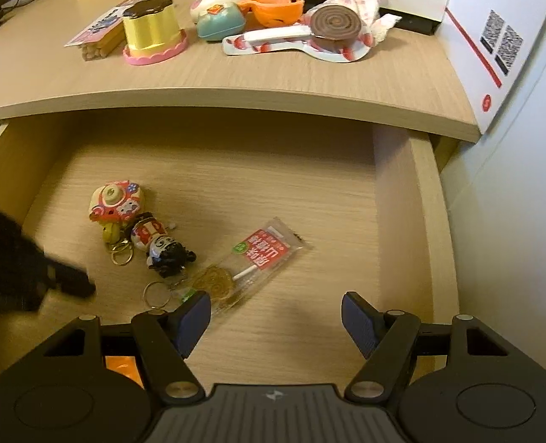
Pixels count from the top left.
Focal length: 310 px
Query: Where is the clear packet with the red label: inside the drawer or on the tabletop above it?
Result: Inside the drawer
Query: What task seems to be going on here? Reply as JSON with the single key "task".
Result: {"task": "putting small items into or taking them out of a drawer"}
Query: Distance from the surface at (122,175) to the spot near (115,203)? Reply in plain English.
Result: Going straight from the spot near (115,203) to the surface at (122,175) covers 6.3 centimetres.
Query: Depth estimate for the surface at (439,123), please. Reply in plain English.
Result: The surface at (439,123) is at a depth of 20.1 centimetres.
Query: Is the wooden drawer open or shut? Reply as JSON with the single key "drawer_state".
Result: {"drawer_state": "open"}
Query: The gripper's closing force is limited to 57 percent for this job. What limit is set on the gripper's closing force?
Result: 57 percent
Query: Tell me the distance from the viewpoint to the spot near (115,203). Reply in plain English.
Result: Relative to the camera, the spot near (115,203) sits at a depth of 26.5 centimetres.
